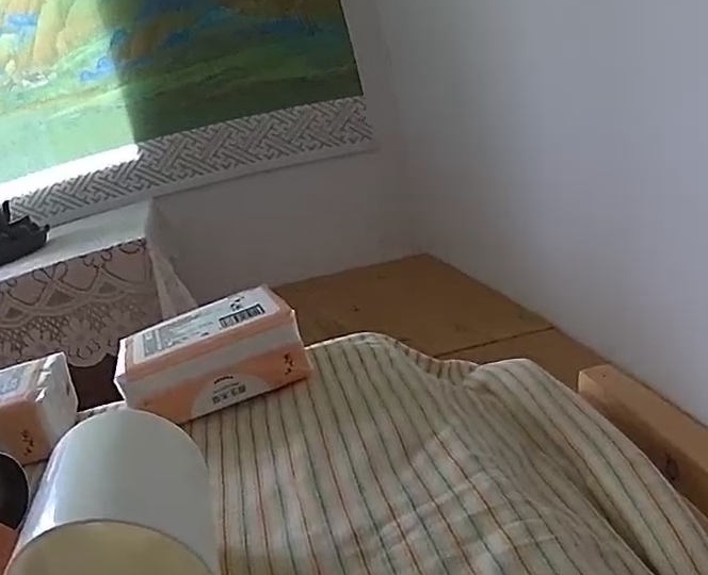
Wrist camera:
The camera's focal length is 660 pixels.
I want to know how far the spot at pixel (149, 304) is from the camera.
1.052 m.

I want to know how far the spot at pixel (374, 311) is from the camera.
1.516 m.

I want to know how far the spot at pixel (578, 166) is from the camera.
1.097 m.

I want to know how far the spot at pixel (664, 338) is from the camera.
0.965 m.

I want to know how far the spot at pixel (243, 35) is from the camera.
1.669 m.

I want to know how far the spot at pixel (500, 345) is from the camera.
1.240 m.

